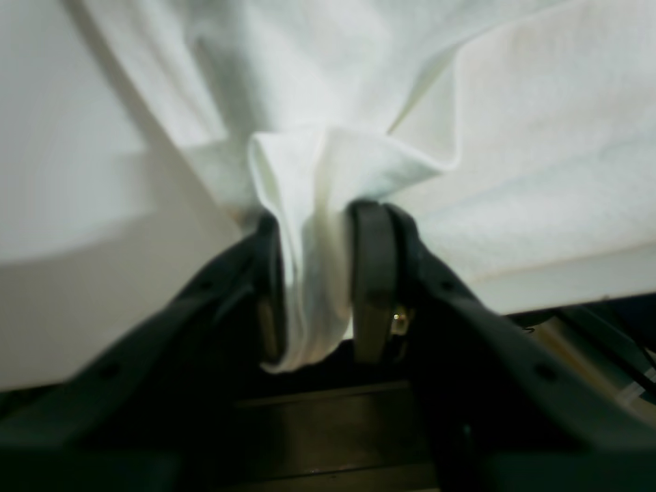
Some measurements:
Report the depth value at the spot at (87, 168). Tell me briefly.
In camera coordinates, the spot at (87, 168) has a depth of 11.4 cm.
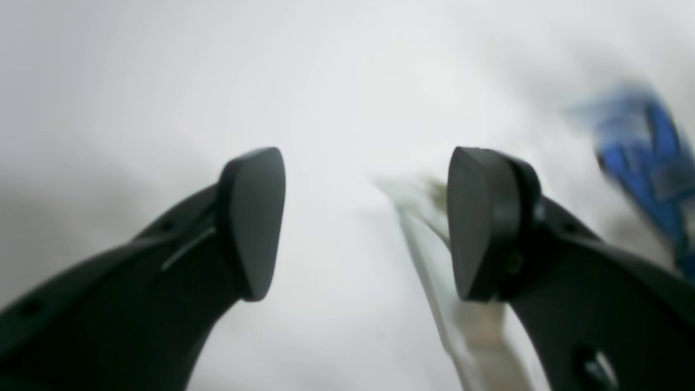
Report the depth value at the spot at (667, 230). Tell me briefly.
In camera coordinates, the spot at (667, 230) has a depth of 26.9 cm.
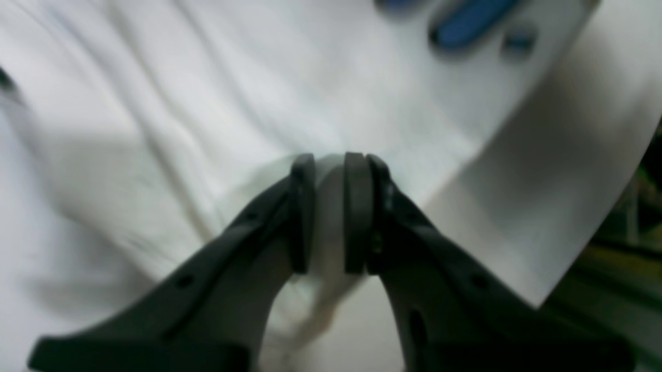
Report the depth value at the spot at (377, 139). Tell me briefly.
In camera coordinates, the spot at (377, 139) has a depth of 14.4 cm.
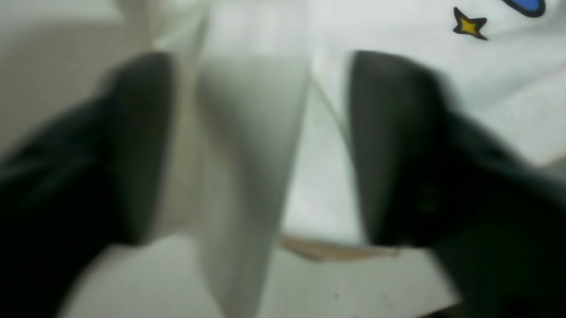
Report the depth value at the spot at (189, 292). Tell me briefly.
In camera coordinates, the spot at (189, 292) has a depth of 18.4 cm.
